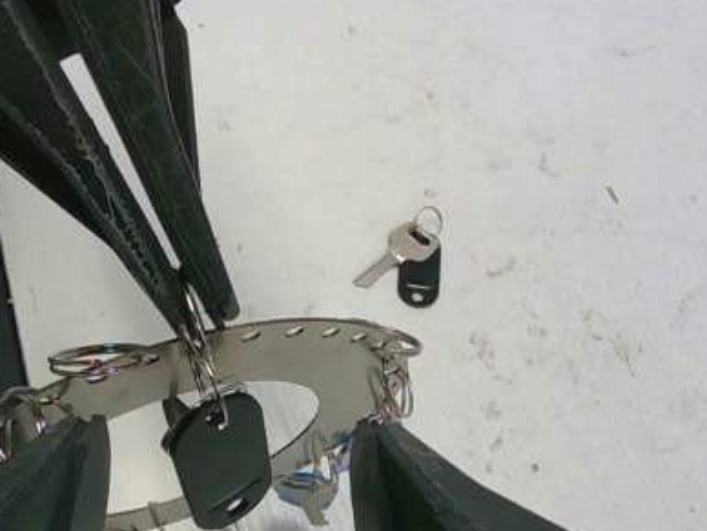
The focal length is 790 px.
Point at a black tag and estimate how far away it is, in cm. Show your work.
Location: (219, 455)
Opposite edges: (177, 475), (266, 444)
Size in the image = sqrt((266 - 177)^2 + (475 - 444)^2) = 94 px
Real size ≈ 2.1 cm
Depth = focal length * real size / size in the image = 790 * 2.1 / 94 = 17.6 cm
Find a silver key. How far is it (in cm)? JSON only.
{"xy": [412, 245], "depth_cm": 43.3}
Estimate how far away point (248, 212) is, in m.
0.44
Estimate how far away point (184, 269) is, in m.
0.15
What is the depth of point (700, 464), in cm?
38.7
